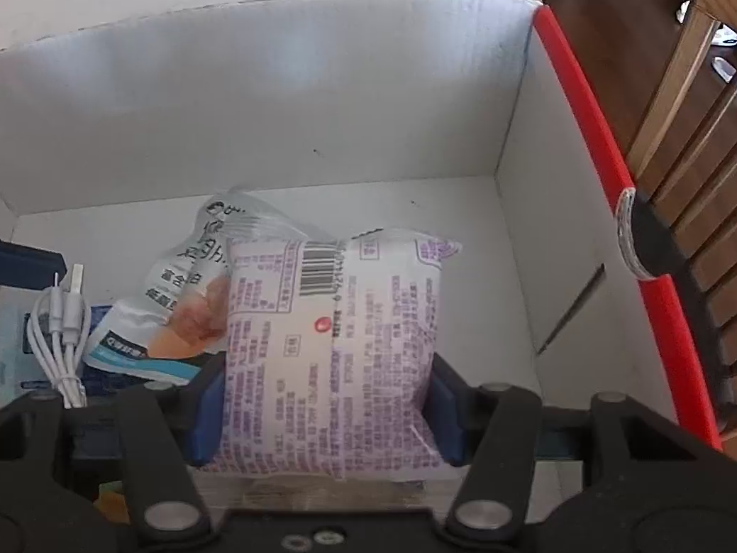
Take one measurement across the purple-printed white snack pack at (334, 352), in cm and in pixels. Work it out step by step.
Physical size ≈ 5.0 cm
Endpoints: (228, 345), (431, 359)
Apparent size = sqrt((431 - 228)^2 + (359 - 345)^2) = 203 px
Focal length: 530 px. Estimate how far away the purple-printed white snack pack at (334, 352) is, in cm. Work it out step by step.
Depth = focal length * physical size / apparent size = 530 * 5.0 / 203 = 13.1 cm
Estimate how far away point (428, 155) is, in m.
0.255
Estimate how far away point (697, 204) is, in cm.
56.5
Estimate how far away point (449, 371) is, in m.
0.119
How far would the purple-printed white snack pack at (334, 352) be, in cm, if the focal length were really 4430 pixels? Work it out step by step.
Depth = focal length * physical size / apparent size = 4430 * 5.0 / 203 = 109.1 cm
